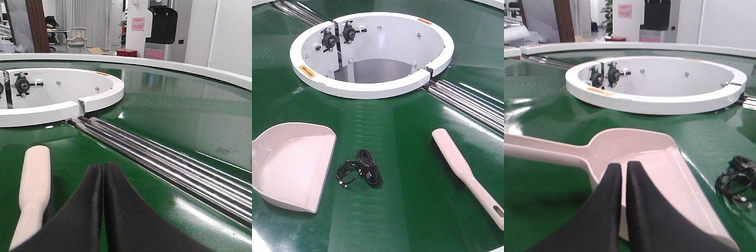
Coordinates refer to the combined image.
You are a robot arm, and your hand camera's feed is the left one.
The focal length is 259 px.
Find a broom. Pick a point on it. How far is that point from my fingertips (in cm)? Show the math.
Where the fingertips would meet: at (102, 181), depth ≈ 12.0 cm
Broom: at (34, 180), depth ≈ 32.6 cm
Forward = object depth - fingertip depth = 32.6 - 12.0 = 20.6 cm
Right of the fingertips ≈ -8.6 cm
Down from the fingertips ≈ 5.1 cm
Total distance = √(forward² + right² + down²) = √(20.6² + (-8.6)² + 5.1²) = 22.9 cm
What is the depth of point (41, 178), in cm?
33.2
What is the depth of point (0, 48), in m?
1.93
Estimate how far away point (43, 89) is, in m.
1.15
